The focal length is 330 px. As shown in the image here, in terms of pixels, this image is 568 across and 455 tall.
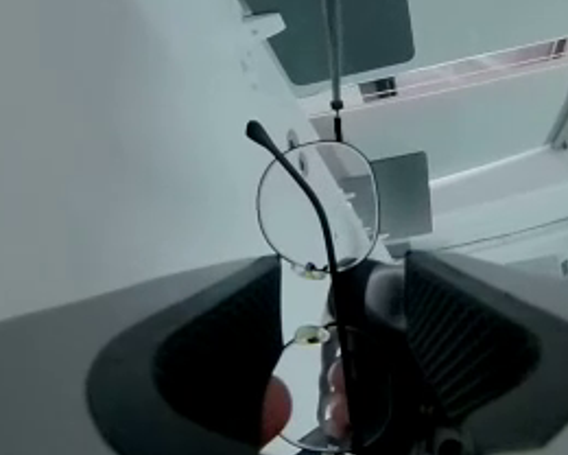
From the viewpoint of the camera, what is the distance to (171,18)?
0.298 m

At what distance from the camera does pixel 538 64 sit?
2.663 ft

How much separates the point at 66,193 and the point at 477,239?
101.70 inches

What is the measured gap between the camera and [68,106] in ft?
0.690

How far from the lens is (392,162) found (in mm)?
875

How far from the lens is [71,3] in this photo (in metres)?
0.195

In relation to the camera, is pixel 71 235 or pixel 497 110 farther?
pixel 497 110

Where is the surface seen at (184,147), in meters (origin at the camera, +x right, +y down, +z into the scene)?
(-0.103, -0.076, 0.332)

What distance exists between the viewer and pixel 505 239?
2.312 meters

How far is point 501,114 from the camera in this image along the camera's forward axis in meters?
1.086

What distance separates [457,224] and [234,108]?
1804mm

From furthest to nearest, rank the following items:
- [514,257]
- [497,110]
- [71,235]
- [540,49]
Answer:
[514,257], [497,110], [540,49], [71,235]

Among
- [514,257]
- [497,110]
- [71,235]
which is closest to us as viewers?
[71,235]

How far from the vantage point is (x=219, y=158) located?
0.391 m

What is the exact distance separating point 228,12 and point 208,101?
0.155 meters

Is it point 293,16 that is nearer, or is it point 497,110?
point 293,16

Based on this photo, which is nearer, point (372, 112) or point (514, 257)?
point (372, 112)

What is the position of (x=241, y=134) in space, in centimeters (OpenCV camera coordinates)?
(-6.0, -12.2, 44.1)

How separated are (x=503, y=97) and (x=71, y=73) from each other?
1288mm

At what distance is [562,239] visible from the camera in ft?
6.977

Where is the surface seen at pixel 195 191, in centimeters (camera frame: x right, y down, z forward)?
(-9.1, -3.4, 34.6)

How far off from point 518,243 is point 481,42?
2131 millimetres

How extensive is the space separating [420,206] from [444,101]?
15.59 inches
